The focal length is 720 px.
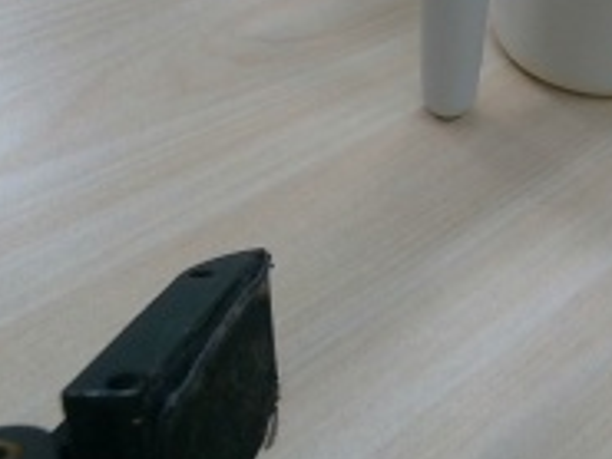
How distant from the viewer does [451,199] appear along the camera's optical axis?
0.666 feet

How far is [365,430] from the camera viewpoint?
0.160 m

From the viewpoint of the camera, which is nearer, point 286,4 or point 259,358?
point 259,358

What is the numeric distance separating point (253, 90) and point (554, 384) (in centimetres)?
13.5

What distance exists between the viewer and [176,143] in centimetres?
22.6

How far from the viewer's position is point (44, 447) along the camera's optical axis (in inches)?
2.82

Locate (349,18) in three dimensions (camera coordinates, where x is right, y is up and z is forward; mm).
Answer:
(16, 77, 264)

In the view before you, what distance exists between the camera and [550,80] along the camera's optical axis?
0.753 ft

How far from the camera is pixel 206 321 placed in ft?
0.274

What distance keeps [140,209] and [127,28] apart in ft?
0.285

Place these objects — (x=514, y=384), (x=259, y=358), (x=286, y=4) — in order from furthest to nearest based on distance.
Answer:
(x=286, y=4), (x=514, y=384), (x=259, y=358)

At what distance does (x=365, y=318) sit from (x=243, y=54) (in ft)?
0.376

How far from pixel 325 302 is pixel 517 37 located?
4.47 inches

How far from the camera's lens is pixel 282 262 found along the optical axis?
19.3 cm

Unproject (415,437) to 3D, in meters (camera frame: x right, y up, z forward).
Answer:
(0.024, -0.047, 0.158)

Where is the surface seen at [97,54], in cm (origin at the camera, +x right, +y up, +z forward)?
(-6.6, 5.8, 25.6)

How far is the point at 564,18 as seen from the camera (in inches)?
8.24

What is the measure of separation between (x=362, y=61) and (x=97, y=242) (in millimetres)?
104

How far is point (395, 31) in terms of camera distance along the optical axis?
10.13 inches

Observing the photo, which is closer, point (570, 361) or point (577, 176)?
point (570, 361)

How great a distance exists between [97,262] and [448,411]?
0.098m

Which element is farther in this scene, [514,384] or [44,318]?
[44,318]

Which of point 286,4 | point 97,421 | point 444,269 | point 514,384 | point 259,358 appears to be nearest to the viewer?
point 97,421
